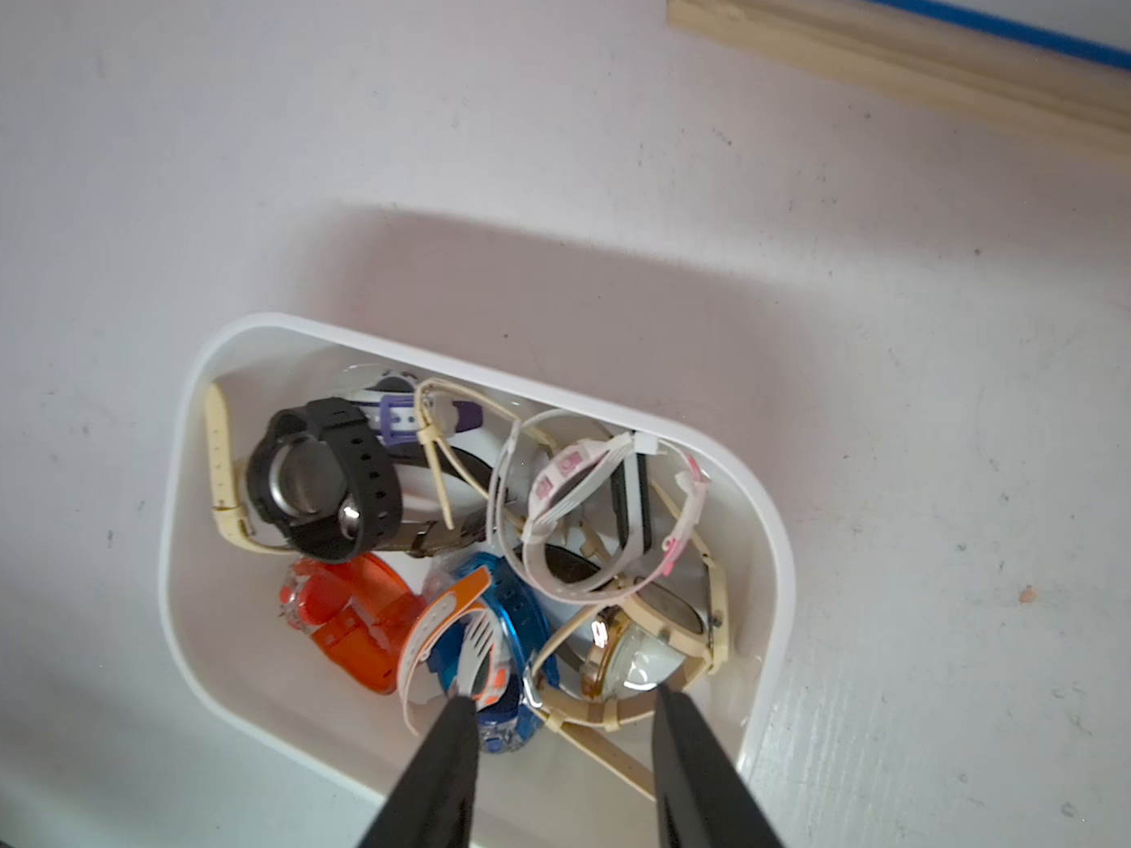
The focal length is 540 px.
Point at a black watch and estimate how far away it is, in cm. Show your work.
Pixel: (320, 467)
Opposite edges: (280, 411), (361, 553)
Size in the image = sqrt((361 - 280)^2 + (553 - 411)^2) = 163 px
Actual size: about 6.7 cm
Depth = focal length * actual size / size in the image = 540 * 6.7 / 163 = 22.2 cm
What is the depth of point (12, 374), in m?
0.343
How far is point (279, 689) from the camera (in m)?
0.255
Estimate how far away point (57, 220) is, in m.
0.322
